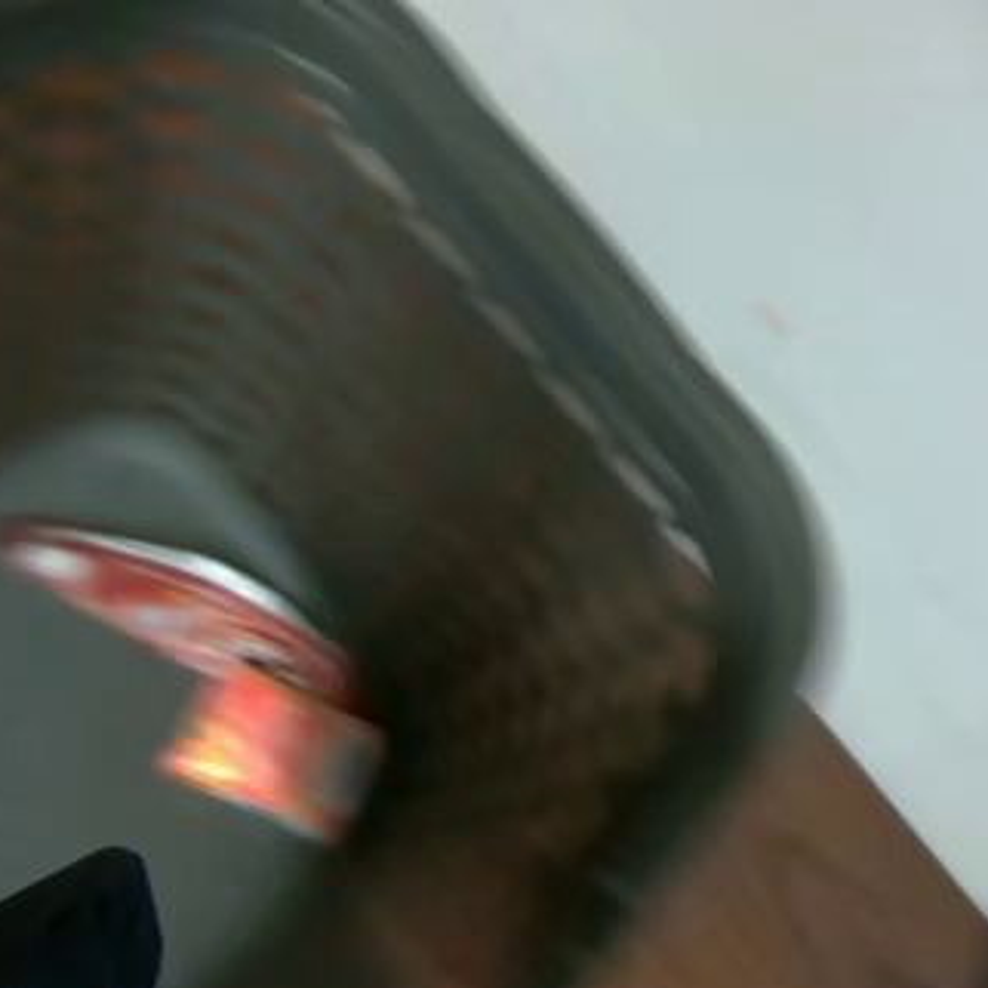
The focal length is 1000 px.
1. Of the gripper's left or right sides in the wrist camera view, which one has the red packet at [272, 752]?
left
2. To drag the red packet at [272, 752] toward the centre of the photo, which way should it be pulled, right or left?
right
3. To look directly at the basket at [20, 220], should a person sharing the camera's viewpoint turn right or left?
left
